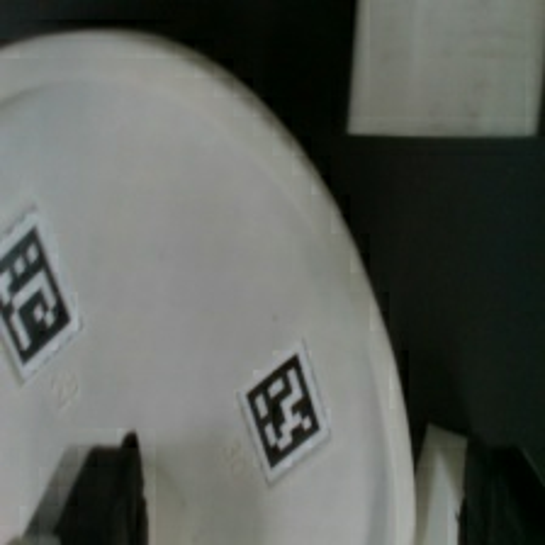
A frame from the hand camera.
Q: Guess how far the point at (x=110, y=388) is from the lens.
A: 130 millimetres
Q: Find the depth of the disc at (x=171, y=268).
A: 122 millimetres
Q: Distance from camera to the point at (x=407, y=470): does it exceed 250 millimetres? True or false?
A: False
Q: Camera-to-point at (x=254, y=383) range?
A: 131 millimetres
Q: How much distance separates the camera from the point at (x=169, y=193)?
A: 117 millimetres
